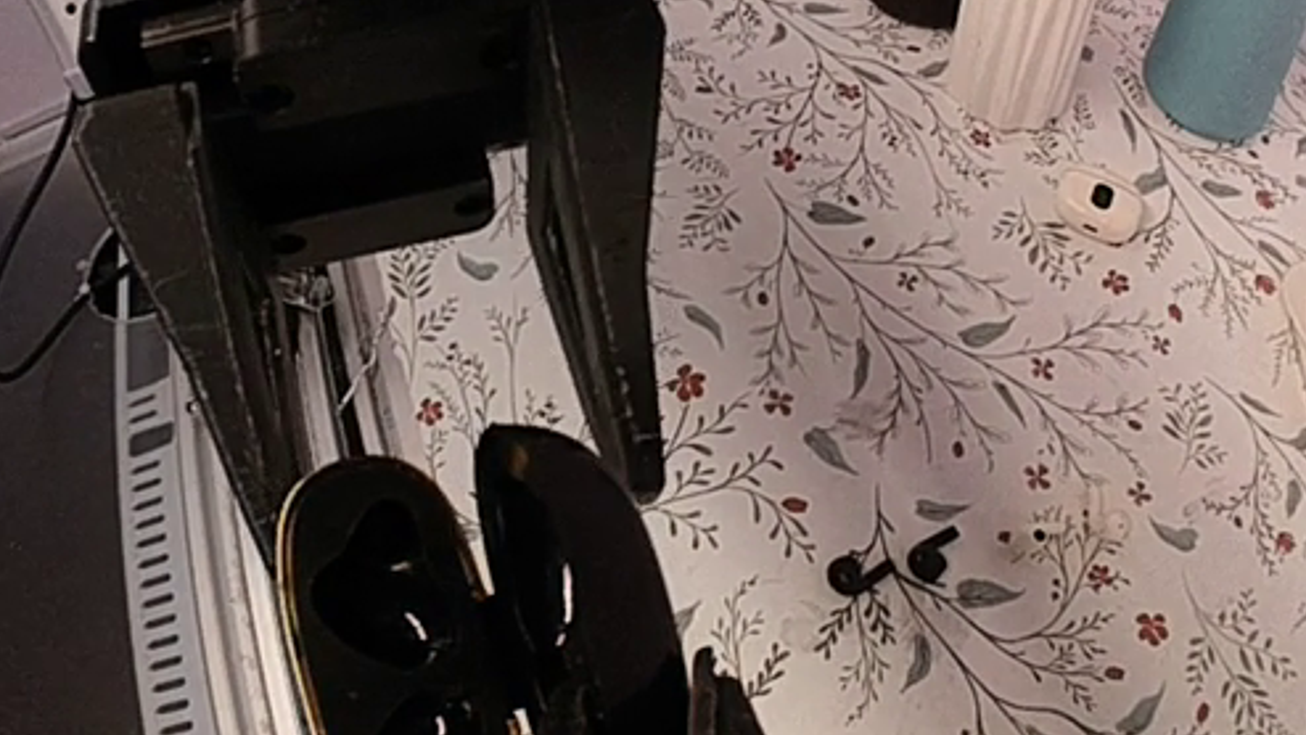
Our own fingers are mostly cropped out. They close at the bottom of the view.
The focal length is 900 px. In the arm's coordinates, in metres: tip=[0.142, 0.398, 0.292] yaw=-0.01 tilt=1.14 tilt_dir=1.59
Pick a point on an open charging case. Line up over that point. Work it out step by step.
Open charging case: at (400, 686)
Where the gripper would land: (650, 714)
Offset right in the picture ≈ -0.027 m
Offset up in the picture ≈ 0.002 m
Picture right, in the arm's axes = (cos(yaw), sin(yaw)) = (cos(-0.01), sin(-0.01)) = (1.000, -0.010)
Picture up, in the arm's axes = (-sin(yaw), cos(yaw)) = (0.010, 1.000)
Move = offset right * picture right + offset up * picture up = -0.027 * (1.000, -0.010) + 0.002 * (0.010, 1.000) = (-0.027, 0.002) m
Target = tip + move = (0.142, 0.398) + (-0.027, 0.002) = (0.115, 0.400) m
Distance to move = sqrt((-0.027)^2 + 0.002^2) = 0.027 m
Lined up before the move (within 0.02 m)? 0.027 >= 0.02, so no
